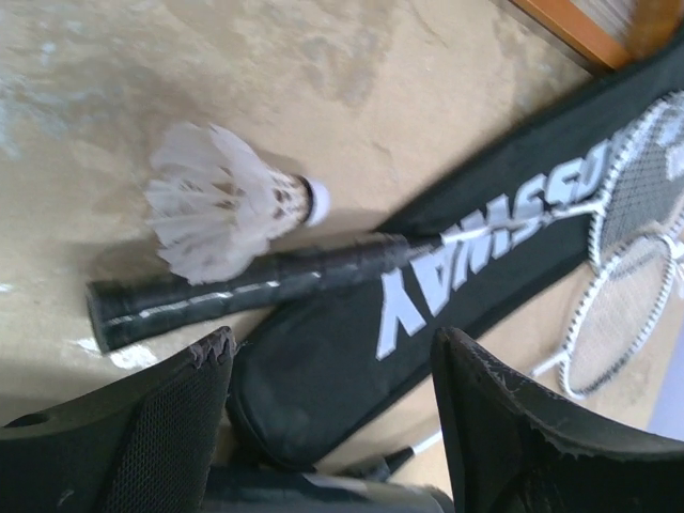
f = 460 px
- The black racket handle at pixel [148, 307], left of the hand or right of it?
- Pretty sure it's left.
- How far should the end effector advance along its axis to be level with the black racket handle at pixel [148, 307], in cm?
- Approximately 3.0 cm.
